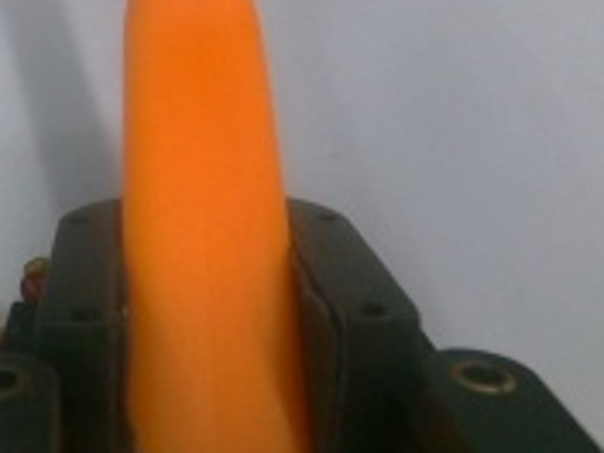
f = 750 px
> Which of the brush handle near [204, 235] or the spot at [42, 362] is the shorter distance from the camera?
That's the spot at [42, 362].
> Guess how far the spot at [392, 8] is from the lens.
Around 22.0 cm.
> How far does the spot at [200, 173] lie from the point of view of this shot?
I'd estimate 9.6 cm.
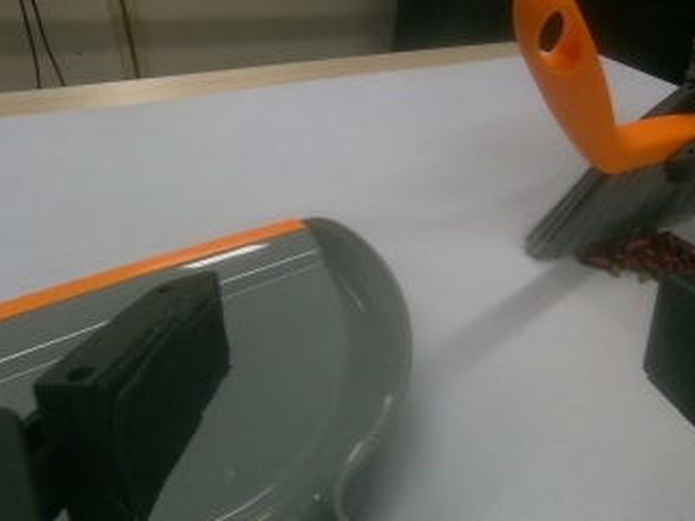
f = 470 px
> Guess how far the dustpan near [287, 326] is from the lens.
Around 20.4 cm.
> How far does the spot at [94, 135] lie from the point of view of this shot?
I'd estimate 31.8 cm.
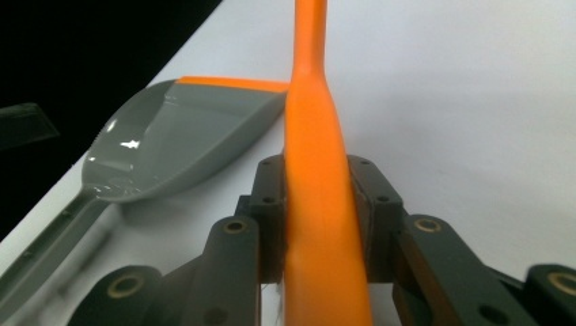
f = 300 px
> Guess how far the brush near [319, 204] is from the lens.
Around 8.3 cm.
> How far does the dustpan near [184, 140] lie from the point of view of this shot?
I'd estimate 25.9 cm.
